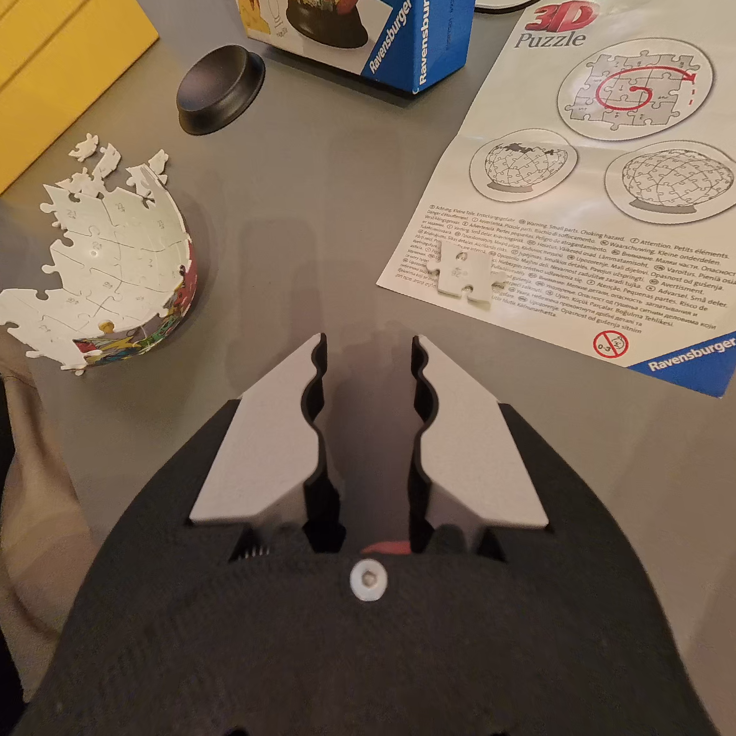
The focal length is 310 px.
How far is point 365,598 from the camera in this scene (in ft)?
0.16

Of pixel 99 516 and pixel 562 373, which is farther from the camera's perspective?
pixel 99 516

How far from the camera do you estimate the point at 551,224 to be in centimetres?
15.1

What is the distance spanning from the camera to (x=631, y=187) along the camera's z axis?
0.14m

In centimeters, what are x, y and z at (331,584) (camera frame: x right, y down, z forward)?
(-0.6, 3.4, 4.9)

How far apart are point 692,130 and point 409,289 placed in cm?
14.5

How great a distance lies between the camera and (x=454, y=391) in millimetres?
98

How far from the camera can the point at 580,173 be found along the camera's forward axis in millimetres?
153

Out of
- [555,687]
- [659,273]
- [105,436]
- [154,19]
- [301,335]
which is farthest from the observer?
[154,19]

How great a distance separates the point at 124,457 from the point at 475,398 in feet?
0.71

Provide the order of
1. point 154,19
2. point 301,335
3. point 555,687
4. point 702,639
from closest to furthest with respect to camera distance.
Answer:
point 555,687 < point 702,639 < point 301,335 < point 154,19

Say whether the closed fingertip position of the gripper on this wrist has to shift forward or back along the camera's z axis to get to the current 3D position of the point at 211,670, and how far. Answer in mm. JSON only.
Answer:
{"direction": "back", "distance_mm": 112}

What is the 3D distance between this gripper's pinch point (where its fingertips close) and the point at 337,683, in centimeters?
12.6

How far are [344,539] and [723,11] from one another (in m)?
0.31

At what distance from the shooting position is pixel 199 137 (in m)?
0.27

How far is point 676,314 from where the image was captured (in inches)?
4.90

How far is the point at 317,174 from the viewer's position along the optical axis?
211 millimetres

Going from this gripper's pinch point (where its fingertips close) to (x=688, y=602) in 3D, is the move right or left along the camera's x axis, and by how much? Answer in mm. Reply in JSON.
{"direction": "right", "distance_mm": 105}

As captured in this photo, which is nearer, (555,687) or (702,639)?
(555,687)

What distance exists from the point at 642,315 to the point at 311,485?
148 mm

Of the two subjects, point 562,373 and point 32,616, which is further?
point 32,616

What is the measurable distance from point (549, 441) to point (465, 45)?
23.3cm

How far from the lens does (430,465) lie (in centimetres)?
7.4

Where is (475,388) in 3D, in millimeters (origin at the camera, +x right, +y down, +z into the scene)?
(35, 7, 99)

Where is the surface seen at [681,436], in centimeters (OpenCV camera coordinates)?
(11.6, 2.5, 11.4)

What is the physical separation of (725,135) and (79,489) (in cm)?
39.2

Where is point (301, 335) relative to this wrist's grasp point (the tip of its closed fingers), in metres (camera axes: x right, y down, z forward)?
(-0.039, -0.004, 0.027)
